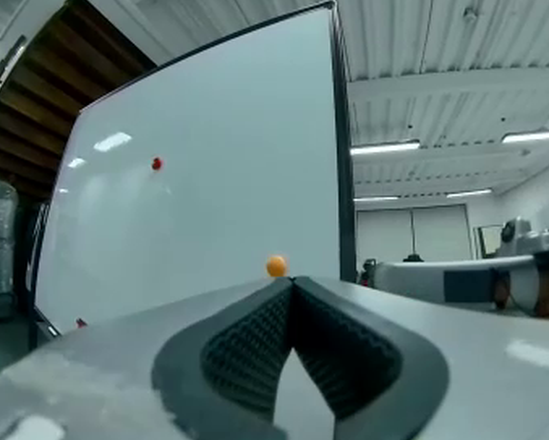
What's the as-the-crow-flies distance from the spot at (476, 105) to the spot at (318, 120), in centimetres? 324.3 centimetres
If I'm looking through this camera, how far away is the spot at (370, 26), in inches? 56.2 inches.
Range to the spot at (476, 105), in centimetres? 223.4 centimetres, roughly.
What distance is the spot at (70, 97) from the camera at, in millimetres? 1761 millimetres.
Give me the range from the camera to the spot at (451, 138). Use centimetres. Around 306.3 centimetres.
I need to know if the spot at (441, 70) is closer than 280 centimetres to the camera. Yes
